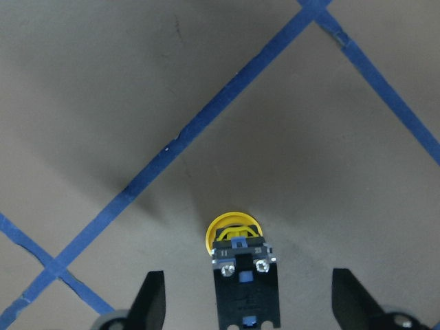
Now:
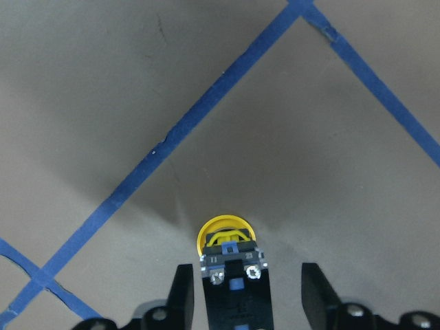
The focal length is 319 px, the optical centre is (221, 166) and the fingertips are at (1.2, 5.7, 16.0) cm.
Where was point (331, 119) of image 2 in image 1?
[340, 122]
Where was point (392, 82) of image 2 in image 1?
[400, 86]
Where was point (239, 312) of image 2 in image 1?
[247, 303]
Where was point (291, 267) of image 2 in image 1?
[296, 264]
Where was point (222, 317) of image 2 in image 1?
[231, 308]
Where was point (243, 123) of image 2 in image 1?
[254, 123]
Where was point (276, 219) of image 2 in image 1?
[282, 217]
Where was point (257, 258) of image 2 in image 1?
[265, 252]
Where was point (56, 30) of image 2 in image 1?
[77, 28]
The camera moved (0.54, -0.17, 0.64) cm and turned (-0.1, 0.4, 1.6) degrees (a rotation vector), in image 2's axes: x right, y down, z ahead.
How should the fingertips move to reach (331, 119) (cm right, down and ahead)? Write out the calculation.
In image 1: (340, 122)
Lens distortion: small
With the camera's turn undone = (340, 122) rotated by (0.1, -0.4, -1.6) degrees = (336, 118)
Shift in x = 336 - 331 = 5 px, too small to triangulate
Estimated depth ≈ 20.6 cm
Right of the camera = (x - centre x) × depth / focal length = (331 - 221) × 20.6 / 319 = 7.1 cm
Down from the camera = (y - centre y) × depth / focal length = (119 - 166) × 20.6 / 319 = -3.0 cm
Offset = (right, down, depth) - fingertips = (7.1, -3.0, 20.6) - (1.2, 5.7, 16.0) = (5.9, -8.7, 4.6) cm
Between the fingers? no
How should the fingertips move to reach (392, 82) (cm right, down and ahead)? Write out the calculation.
In image 1: (400, 86)
Lens distortion: small
With the camera's turn undone = (400, 86) rotated by (0.1, -0.4, -1.6) degrees = (395, 81)
Shift in x = 395 - 392 = 3 px, too small to triangulate
Estimated depth ≈ 20.6 cm
Right of the camera = (x - centre x) × depth / focal length = (392 - 221) × 20.6 / 319 = 11.0 cm
Down from the camera = (y - centre y) × depth / focal length = (82 - 166) × 20.6 / 319 = -5.4 cm
Offset = (right, down, depth) - fingertips = (11.0, -5.4, 20.6) - (1.2, 5.7, 16.0) = (9.8, -11.1, 4.6) cm
Between the fingers? no
